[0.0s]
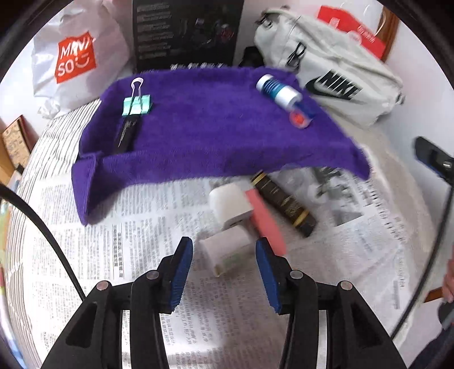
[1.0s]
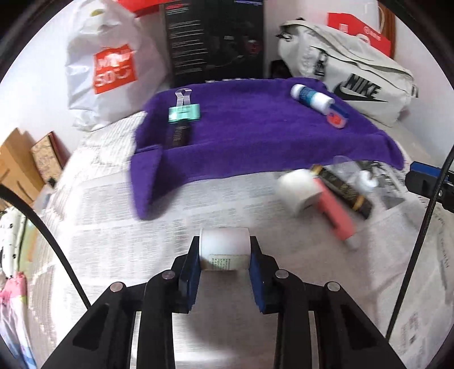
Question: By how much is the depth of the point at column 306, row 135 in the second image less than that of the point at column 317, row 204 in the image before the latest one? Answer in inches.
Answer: 1 inch

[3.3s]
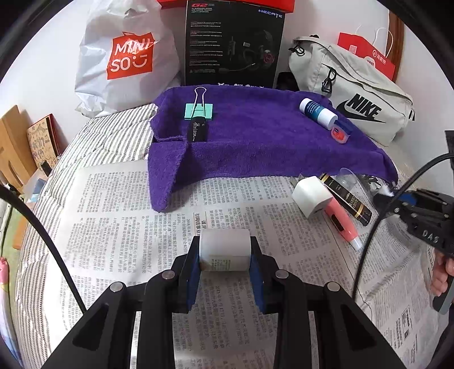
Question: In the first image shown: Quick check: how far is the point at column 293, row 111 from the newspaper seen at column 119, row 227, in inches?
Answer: 11 inches

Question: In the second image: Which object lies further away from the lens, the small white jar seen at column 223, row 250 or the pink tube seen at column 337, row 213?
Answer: the pink tube

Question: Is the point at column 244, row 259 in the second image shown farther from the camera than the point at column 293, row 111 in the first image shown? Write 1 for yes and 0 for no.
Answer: 0

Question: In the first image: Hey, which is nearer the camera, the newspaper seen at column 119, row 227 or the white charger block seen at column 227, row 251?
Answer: the white charger block

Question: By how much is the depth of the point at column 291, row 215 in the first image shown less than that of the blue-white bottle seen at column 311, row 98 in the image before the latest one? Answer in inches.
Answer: 4 inches

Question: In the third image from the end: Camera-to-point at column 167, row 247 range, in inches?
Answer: 5 inches

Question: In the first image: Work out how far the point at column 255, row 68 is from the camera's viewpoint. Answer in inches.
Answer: 10 inches

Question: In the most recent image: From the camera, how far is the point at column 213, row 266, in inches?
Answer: 4 inches

